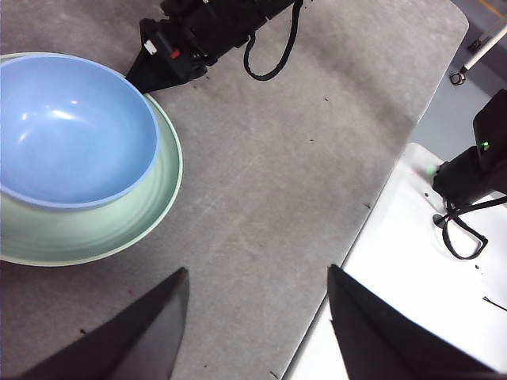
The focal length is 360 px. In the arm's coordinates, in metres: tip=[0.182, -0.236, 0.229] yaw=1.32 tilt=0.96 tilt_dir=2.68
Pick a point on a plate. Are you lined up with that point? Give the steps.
Plate: pixel (118, 229)
Where the gripper would land if lowered vertically: (186, 361)
Offset right in the image: about -0.068 m
Offset up in the image: about 0.089 m
Image right, in the arm's axes = (cos(yaw), sin(yaw)) = (cos(1.32), sin(1.32)) = (0.248, 0.969)
Image up, in the arm's axes = (-sin(yaw), cos(yaw)) = (-0.969, 0.248)
Move = offset right * image right + offset up * image up = -0.068 * (0.248, 0.969) + 0.089 * (-0.969, 0.248) = (-0.103, -0.044) m
Target = tip + move = (0.182, -0.236) + (-0.103, -0.044) = (0.079, -0.280) m
Length of the move = sqrt((-0.103)^2 + (-0.044)^2) = 0.112 m
Lined up (within 0.02 m)? 0.112 >= 0.02, so no
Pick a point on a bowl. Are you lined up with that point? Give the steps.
Bowl: pixel (71, 131)
Where the gripper would land if lowered vertically: (186, 361)
Offset right in the image: about -0.121 m
Offset up in the image: about 0.167 m
Image right, in the arm's axes = (cos(yaw), sin(yaw)) = (cos(1.32), sin(1.32)) = (0.248, 0.969)
Image up, in the arm's axes = (-sin(yaw), cos(yaw)) = (-0.969, 0.248)
Move = offset right * image right + offset up * image up = -0.121 * (0.248, 0.969) + 0.167 * (-0.969, 0.248) = (-0.192, -0.076) m
Target = tip + move = (0.182, -0.236) + (-0.192, -0.076) = (-0.010, -0.312) m
Length of the move = sqrt((-0.192)^2 + (-0.076)^2) = 0.206 m
Lined up (within 0.02 m)? 0.206 >= 0.02, so no
